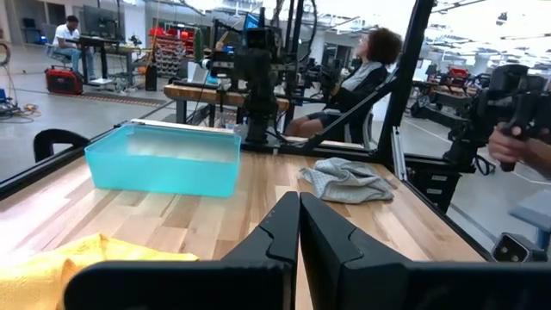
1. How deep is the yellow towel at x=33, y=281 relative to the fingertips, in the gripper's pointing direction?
9 centimetres in the pointing direction.
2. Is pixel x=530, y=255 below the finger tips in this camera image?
Yep.
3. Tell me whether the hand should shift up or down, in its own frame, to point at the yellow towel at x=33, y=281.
You'd move down.
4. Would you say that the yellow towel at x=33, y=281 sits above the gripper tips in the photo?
Nope.
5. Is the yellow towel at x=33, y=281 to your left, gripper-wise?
yep
